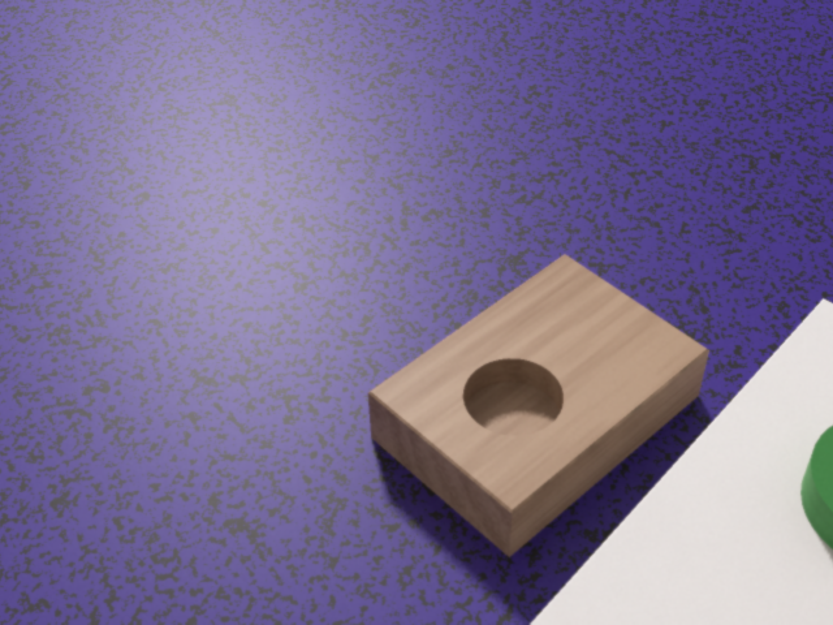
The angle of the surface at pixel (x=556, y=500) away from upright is 0°.
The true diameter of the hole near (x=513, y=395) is 0.022 m.
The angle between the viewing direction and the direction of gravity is 44°.
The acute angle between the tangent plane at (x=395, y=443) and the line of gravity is 0°.
